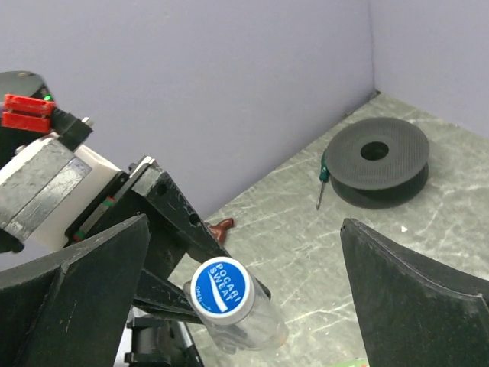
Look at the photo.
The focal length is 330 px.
closest to lens, the black disc at column 379, row 151 or the bottle: bottle
the white cap breadth (centimeters): 3.2
true width of the black disc at column 379, row 151 (centimeters): 18.7
the white cap z distance from camera (centimeters): 16.1
